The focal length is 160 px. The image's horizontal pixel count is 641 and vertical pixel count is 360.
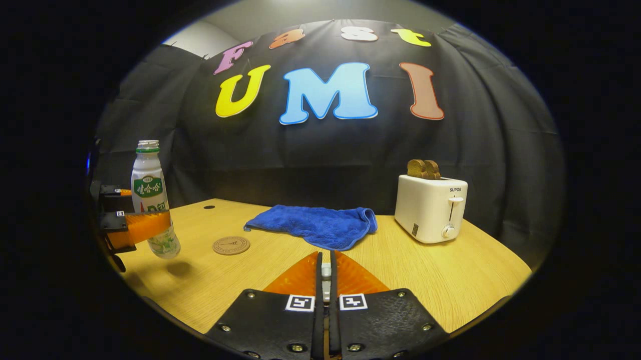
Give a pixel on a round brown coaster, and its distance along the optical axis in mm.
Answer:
(231, 246), 304 mm

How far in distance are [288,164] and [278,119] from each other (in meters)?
0.212

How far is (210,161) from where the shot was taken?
0.604m

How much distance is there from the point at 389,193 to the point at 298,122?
1.475ft

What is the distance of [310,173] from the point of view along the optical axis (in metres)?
0.583

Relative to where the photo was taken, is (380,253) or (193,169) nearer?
(380,253)

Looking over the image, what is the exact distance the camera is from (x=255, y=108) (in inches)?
22.84

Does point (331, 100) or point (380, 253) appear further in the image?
point (331, 100)

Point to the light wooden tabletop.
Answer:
(450, 285)

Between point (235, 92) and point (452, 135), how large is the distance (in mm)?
1030

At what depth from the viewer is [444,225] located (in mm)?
264

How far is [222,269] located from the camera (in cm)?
21.1

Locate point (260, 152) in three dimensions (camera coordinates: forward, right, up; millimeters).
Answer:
(606, -244, 147)

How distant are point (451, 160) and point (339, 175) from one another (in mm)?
478

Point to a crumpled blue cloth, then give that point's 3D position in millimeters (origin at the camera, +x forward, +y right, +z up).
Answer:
(320, 225), at (417, 0, -126)

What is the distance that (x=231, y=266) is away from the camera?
0.751ft

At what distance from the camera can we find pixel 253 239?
1.166 ft

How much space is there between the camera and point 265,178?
2.033 feet

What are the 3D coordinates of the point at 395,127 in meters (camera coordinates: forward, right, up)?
(0.506, 0.276, 0.239)

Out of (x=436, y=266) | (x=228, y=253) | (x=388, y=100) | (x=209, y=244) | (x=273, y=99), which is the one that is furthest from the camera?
(x=273, y=99)
